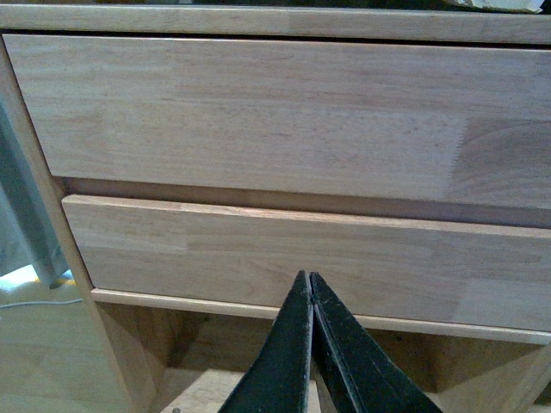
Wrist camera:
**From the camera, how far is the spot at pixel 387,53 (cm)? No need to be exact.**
approximately 25 centimetres

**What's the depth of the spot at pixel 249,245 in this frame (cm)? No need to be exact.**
approximately 36 centimetres

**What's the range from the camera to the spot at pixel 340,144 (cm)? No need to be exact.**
approximately 30 centimetres

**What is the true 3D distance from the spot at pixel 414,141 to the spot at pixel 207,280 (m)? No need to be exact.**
approximately 0.26 metres

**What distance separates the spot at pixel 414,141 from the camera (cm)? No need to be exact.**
approximately 29 centimetres

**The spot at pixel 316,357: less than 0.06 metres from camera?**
no

